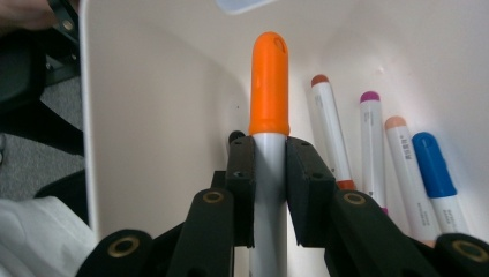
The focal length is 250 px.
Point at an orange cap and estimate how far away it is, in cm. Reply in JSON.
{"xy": [269, 120], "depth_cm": 10.1}
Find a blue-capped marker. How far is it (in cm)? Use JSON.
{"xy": [437, 180], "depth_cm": 17.0}
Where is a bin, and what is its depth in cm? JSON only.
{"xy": [167, 49], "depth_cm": 14.3}
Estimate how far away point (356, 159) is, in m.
0.196
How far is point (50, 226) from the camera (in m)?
0.321
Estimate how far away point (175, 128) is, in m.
0.143
